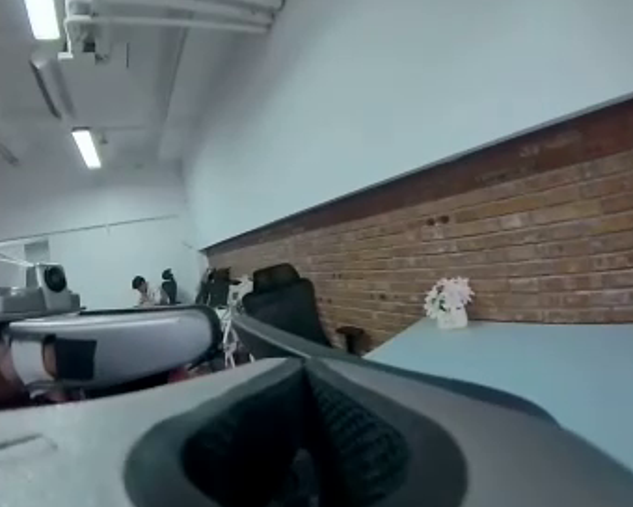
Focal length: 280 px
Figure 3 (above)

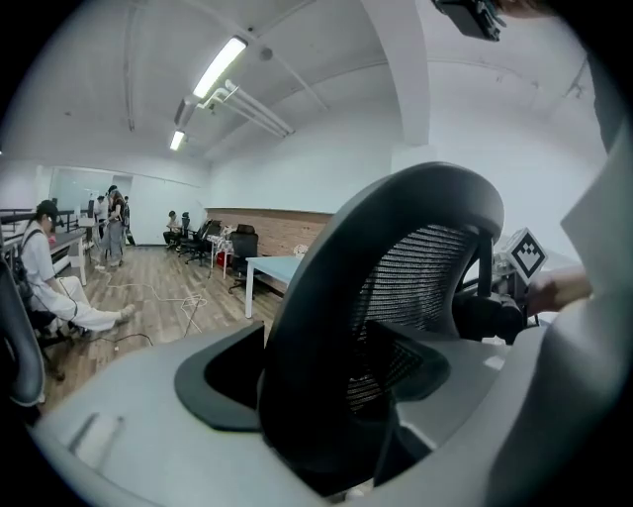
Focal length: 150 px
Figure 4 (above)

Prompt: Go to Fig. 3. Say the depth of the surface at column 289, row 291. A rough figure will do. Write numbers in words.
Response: Two hundred five centimetres.

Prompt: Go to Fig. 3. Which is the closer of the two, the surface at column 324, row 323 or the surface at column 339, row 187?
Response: The surface at column 339, row 187.

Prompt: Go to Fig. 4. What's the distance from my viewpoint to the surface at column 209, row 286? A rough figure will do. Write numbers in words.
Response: Two hundred twenty-four centimetres.

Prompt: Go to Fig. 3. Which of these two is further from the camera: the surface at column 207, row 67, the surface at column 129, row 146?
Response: The surface at column 129, row 146.

